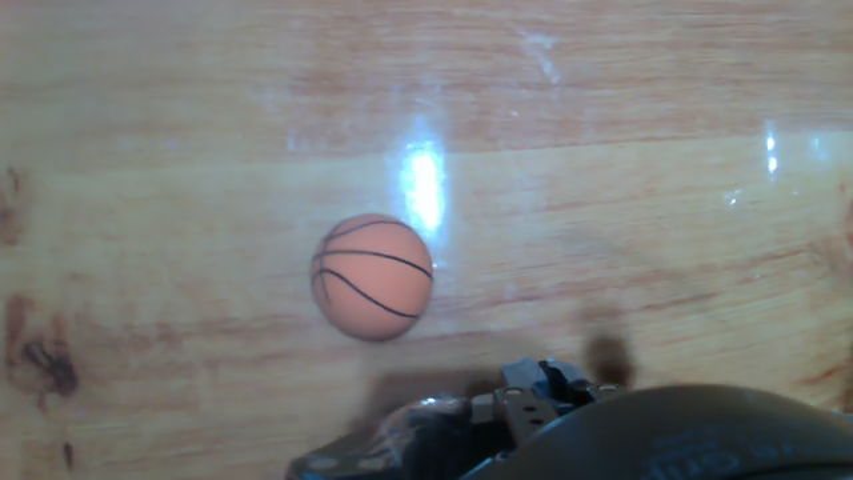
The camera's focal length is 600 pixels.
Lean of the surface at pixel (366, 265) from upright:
82°
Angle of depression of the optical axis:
86°
